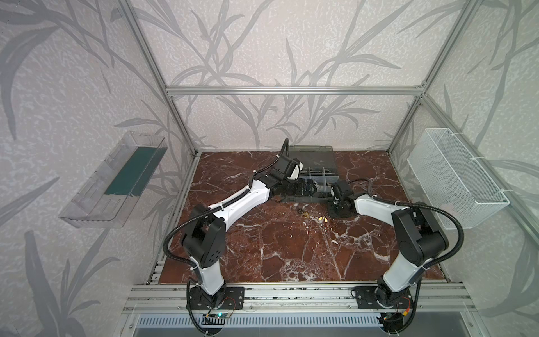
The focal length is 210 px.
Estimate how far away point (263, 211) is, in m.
0.99
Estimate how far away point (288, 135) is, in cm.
120.7
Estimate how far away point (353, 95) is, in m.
1.02
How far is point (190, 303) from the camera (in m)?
0.72
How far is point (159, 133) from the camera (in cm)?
95.7
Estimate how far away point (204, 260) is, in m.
0.47
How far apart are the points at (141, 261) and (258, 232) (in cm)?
47.8
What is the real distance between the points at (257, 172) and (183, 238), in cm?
28.6
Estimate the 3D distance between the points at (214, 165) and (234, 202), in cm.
70.8
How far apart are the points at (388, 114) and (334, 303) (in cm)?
93.8
